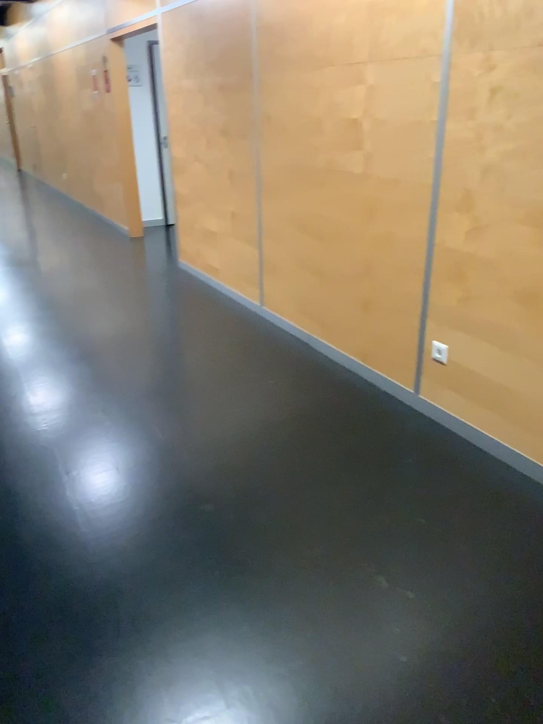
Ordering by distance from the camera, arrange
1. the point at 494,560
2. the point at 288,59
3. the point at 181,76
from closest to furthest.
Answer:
the point at 494,560, the point at 288,59, the point at 181,76

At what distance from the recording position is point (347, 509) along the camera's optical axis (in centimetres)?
225

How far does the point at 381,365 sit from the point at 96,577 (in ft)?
5.86

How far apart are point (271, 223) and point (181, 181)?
150cm

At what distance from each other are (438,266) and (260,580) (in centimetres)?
151

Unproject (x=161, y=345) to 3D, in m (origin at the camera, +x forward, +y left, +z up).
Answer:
(3.82, 0.70, 0.06)

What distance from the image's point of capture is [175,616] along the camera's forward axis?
178cm

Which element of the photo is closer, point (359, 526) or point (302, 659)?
point (302, 659)

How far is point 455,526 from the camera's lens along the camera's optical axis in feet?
7.02

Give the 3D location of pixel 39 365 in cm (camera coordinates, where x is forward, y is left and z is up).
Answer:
(356, 137, -6)

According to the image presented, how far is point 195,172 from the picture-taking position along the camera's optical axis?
4.73 metres

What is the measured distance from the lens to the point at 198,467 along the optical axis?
99.6 inches

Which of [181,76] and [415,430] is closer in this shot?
[415,430]

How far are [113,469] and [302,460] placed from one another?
80cm

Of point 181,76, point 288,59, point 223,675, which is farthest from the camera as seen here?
point 181,76

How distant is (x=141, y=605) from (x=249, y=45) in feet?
10.5

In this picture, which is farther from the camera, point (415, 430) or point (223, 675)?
point (415, 430)

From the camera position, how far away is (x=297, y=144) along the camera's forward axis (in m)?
3.38

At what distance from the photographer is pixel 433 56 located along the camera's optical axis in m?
2.39

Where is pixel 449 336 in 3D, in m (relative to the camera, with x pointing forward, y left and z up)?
(2.63, -0.79, 0.08)

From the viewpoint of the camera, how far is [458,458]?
2.54 m

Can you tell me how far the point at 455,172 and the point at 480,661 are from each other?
1759 mm

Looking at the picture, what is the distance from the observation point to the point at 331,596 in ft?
6.04
